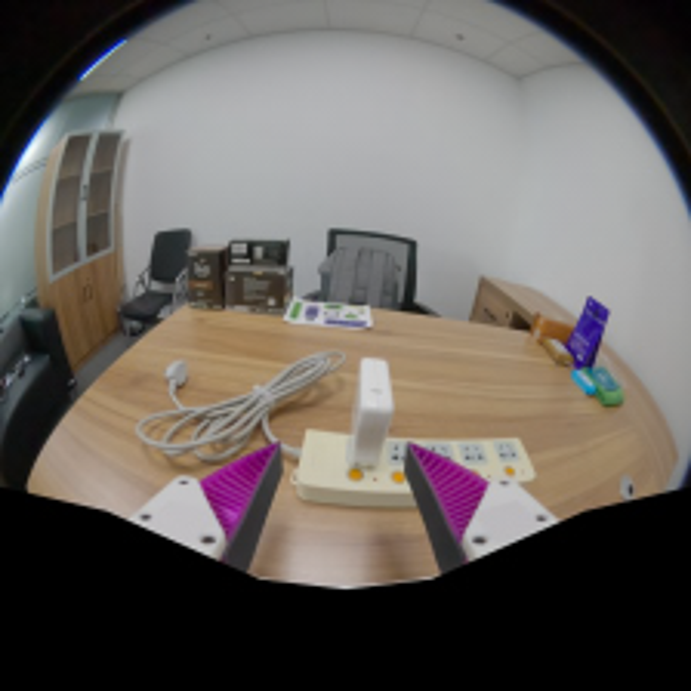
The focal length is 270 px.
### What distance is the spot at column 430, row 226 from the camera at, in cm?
Estimated at 153.0cm.

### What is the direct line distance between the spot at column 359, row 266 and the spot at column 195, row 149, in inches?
Straight line: 58.8in.

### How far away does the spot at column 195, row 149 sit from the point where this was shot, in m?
Maybe 1.231m.

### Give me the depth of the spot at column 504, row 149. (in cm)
The depth is 120.8cm.

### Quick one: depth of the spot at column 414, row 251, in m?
Somewhere near 1.158m.

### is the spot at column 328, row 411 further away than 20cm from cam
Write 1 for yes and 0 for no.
1

